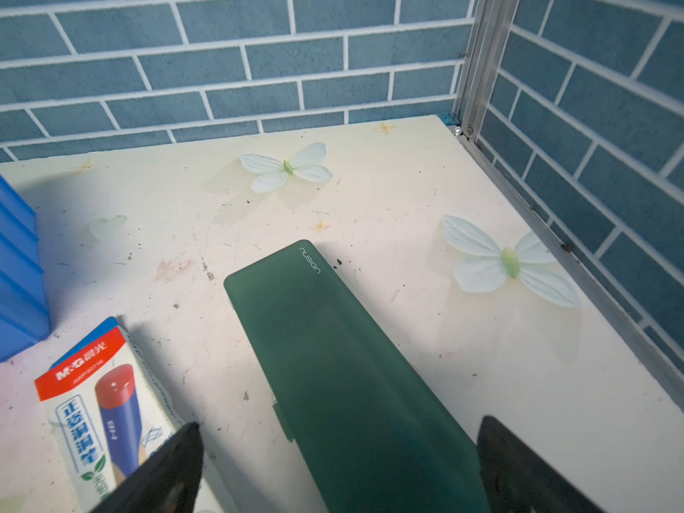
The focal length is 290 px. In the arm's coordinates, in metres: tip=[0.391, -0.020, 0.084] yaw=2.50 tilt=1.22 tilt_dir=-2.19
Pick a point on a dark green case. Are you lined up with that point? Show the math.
Dark green case: at (340, 355)
Where the gripper would land if lowered straight down: (338, 467)
Offset right in the picture ≈ 0.001 m
Offset up in the picture ≈ 0.052 m
Picture right, in the arm's axes = (cos(yaw), sin(yaw)) = (cos(2.50), sin(2.50)) = (-0.801, 0.598)
Picture up, in the arm's axes = (-sin(yaw), cos(yaw)) = (-0.598, -0.801)
Move = offset right · picture right + offset up · picture up = 0.001 · (-0.801, 0.598) + 0.052 · (-0.598, -0.801) = (-0.032, -0.041) m
New position = tip + move = (0.391, -0.020) + (-0.032, -0.041) = (0.359, -0.061) m
Length of the move = √((-0.032)² + (-0.041)²) = 0.052 m
Lined up (within 0.02 m)? 0.052 ≥ 0.02, so no
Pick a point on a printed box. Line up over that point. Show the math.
Printed box: at (95, 400)
Where the gripper would land if lowered straight down: (338, 467)
Offset right in the picture ≈ -0.138 m
Offset up in the picture ≈ 0.029 m
Picture right, in the arm's axes = (cos(yaw), sin(yaw)) = (cos(2.50), sin(2.50)) = (-0.801, 0.598)
Picture up, in the arm's axes = (-sin(yaw), cos(yaw)) = (-0.598, -0.801)
Move = offset right · picture right + offset up · picture up = -0.138 · (-0.801, 0.598) + 0.029 · (-0.598, -0.801) = (0.093, -0.106) m
New position = tip + move = (0.391, -0.020) + (0.093, -0.106) = (0.484, -0.126) m
Length of the move = √(0.093² + (-0.106)²) = 0.141 m
Lined up to begin with (within 0.02 m)? 0.141 ≥ 0.02, so no
